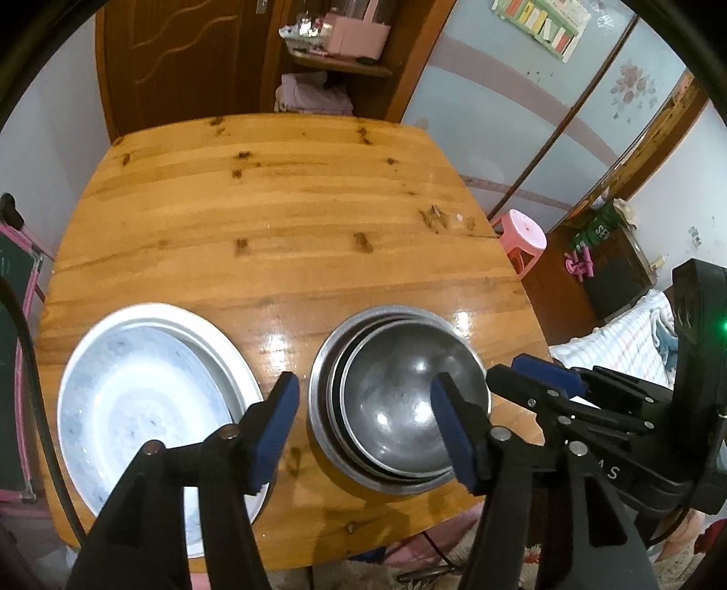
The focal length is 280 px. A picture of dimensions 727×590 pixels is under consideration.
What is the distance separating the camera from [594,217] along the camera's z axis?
167.2 cm

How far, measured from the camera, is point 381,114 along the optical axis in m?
0.732

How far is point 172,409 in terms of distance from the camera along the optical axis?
18.0cm

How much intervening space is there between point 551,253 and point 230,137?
2100 mm

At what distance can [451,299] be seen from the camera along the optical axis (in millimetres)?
321

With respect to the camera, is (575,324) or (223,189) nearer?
(223,189)

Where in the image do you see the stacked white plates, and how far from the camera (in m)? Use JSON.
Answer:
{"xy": [136, 400], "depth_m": 0.171}

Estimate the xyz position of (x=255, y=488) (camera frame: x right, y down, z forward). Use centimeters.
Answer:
(-3.2, 5.4, 6.6)

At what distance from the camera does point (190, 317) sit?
21.2 centimetres

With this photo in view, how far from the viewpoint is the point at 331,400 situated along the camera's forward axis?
17.2 cm

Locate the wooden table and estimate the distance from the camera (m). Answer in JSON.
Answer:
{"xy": [291, 218], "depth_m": 0.313}

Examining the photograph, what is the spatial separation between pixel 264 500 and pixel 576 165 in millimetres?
1806

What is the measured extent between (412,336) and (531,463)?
0.140 metres

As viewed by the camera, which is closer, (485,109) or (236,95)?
(485,109)

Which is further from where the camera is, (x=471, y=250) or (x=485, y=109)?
(x=485, y=109)

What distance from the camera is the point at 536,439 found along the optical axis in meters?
0.269

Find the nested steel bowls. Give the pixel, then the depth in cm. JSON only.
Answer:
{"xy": [400, 400], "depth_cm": 18.1}

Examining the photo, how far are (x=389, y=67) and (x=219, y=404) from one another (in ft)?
3.090

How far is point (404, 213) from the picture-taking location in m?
0.368

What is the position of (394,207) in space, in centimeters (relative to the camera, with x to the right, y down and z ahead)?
(4.5, -13.8, 36.8)
